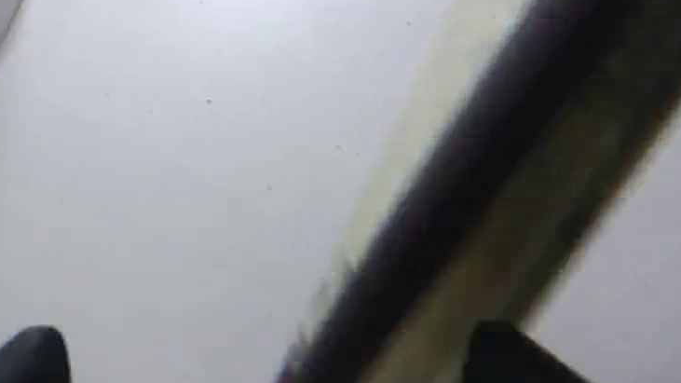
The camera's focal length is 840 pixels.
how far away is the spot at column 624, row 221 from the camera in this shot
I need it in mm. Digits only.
256

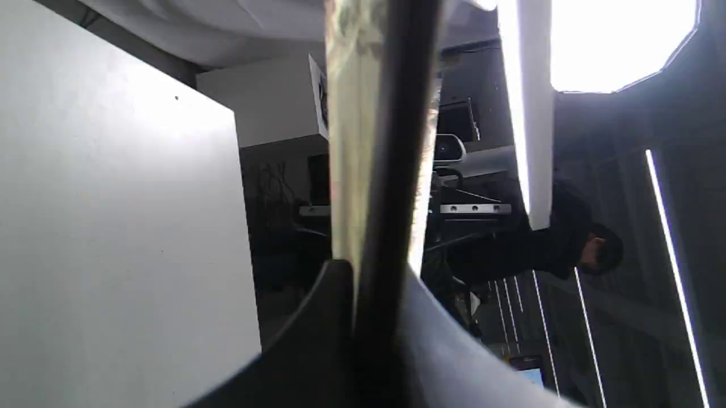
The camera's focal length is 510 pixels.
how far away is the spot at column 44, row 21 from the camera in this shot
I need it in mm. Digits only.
432

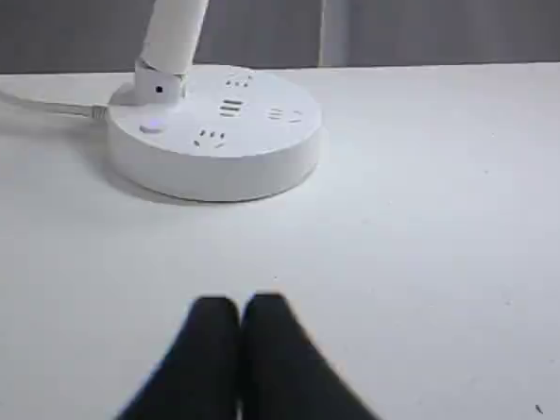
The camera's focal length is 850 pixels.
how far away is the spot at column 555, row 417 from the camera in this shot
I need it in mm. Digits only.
386

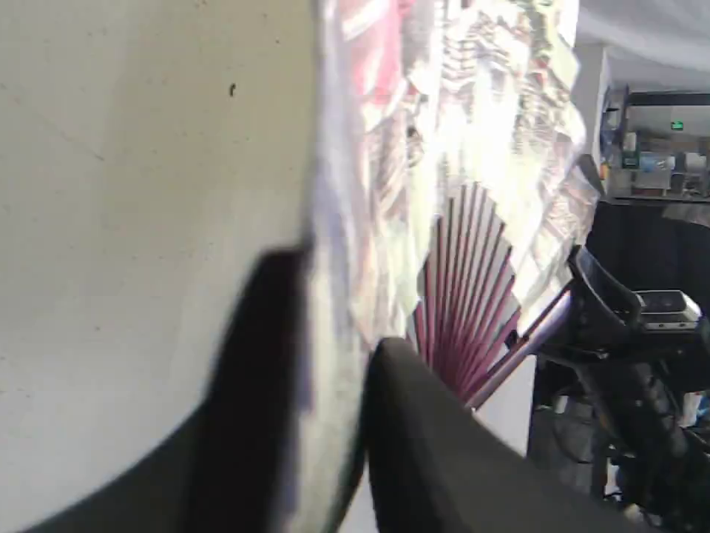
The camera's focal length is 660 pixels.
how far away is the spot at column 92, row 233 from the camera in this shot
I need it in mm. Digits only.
168

